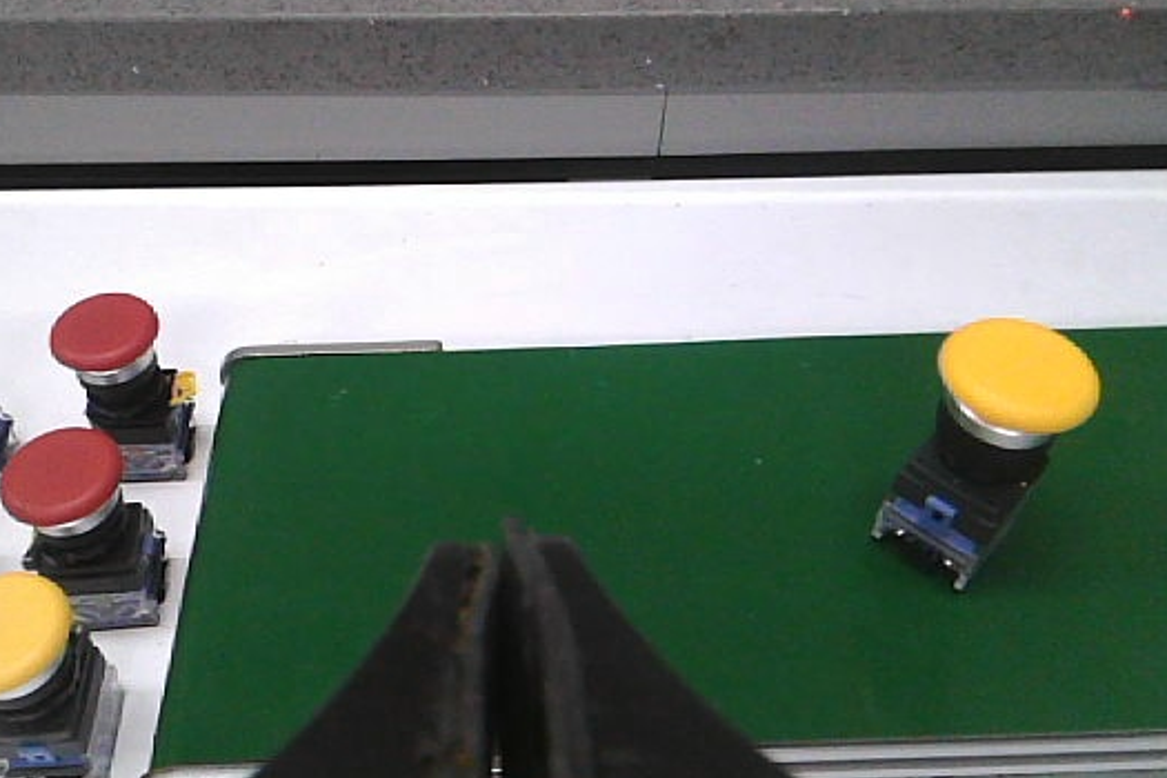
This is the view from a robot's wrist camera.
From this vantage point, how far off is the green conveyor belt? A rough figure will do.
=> 35cm.
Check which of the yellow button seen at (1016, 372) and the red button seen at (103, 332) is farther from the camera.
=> It would be the red button.
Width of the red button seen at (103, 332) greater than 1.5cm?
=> yes
